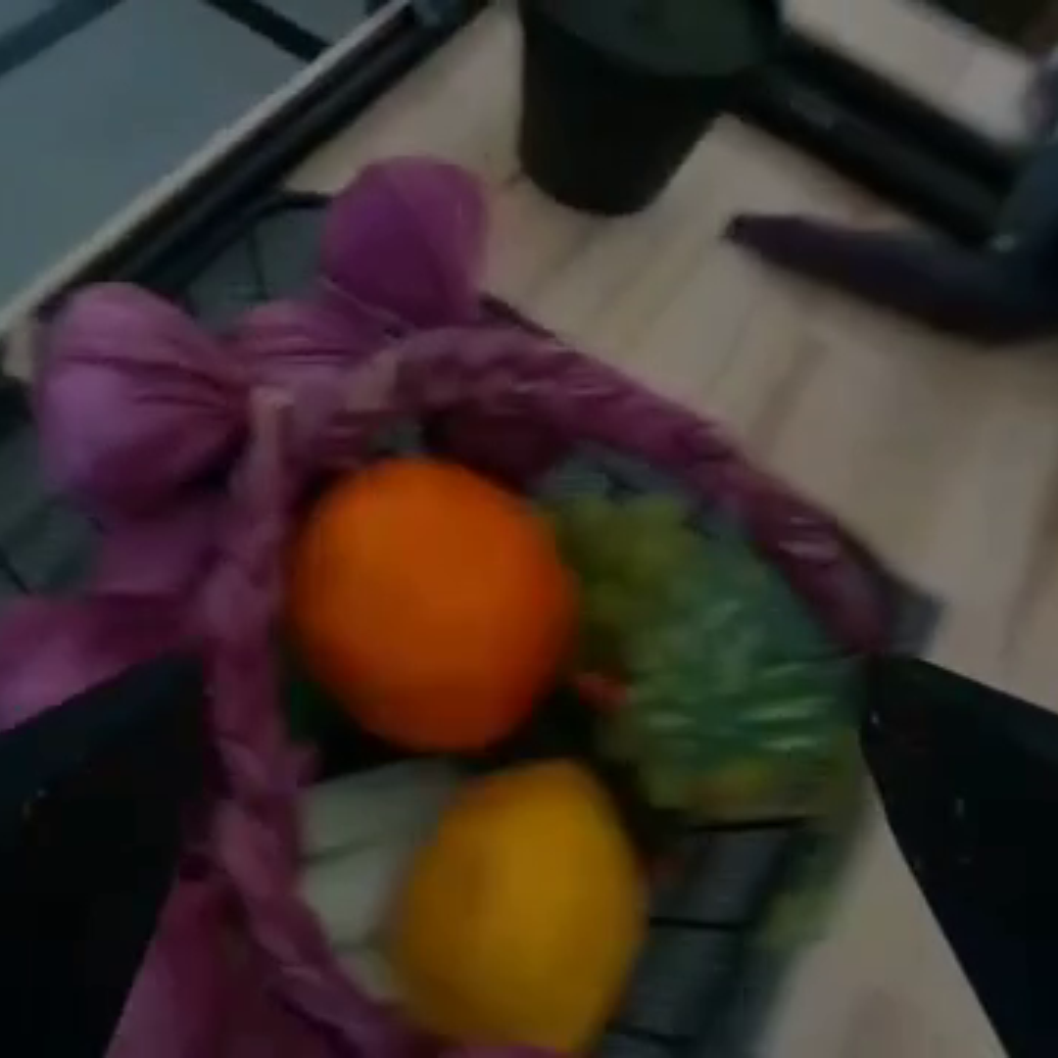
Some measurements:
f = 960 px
check: width of the orange located at <433, 583> < 0.16m? Yes
what depth is the orange located at <433, 583> at
[meters] About 0.208m.
